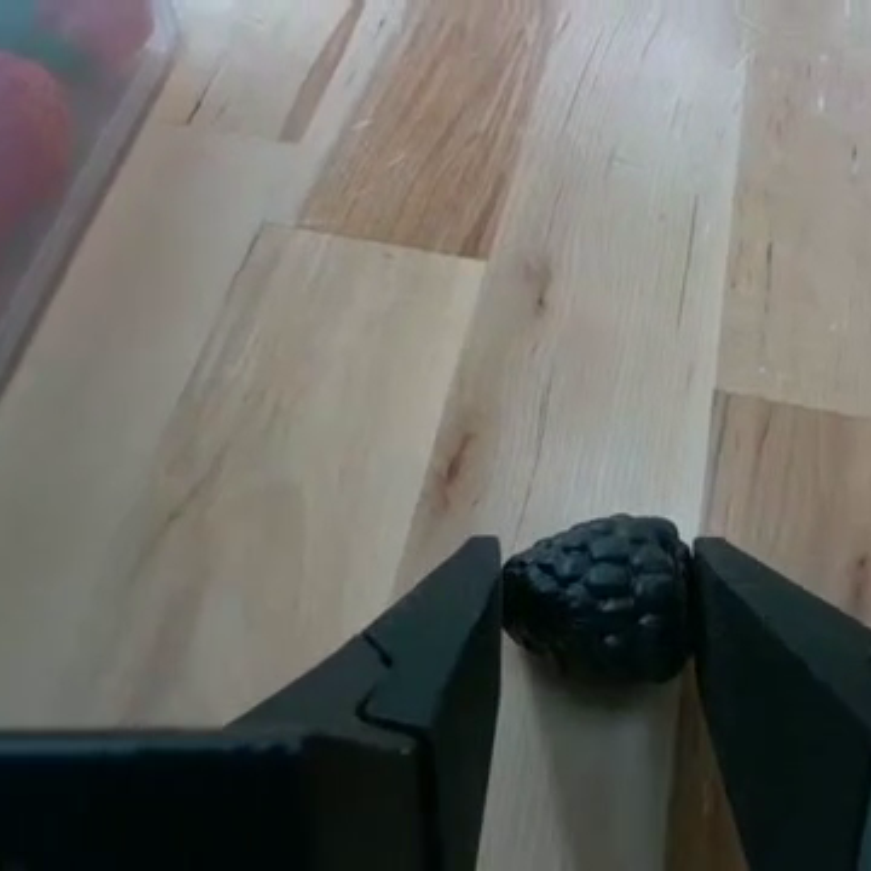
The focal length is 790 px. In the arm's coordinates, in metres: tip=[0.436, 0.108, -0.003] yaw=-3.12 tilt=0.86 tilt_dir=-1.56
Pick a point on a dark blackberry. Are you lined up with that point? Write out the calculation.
Dark blackberry: pixel (601, 601)
Going straight down, the gripper lands at: (611, 580)
Error right in the picture ≈ -0.002 m
Error up in the picture ≈ -0.006 m
Picture right, in the arm's axes = (cos(yaw), sin(yaw)) = (cos(-3.12), sin(-3.12)) = (-1.000, -0.022)
Picture up, in the arm's axes = (-sin(yaw), cos(yaw)) = (0.022, -1.000)
Move = error right · picture right + error up · picture up = -0.002 · (-1.000, -0.022) + (-0.006) · (0.022, -1.000) = (0.002, 0.006) m
Target = tip + move = (0.436, 0.108) + (0.002, 0.006) = (0.438, 0.114) m
Length of the move = √(0.002² + 0.006²) = 0.006 m
Lined up (within 0.02 m)? 0.006 < 0.02, so yes
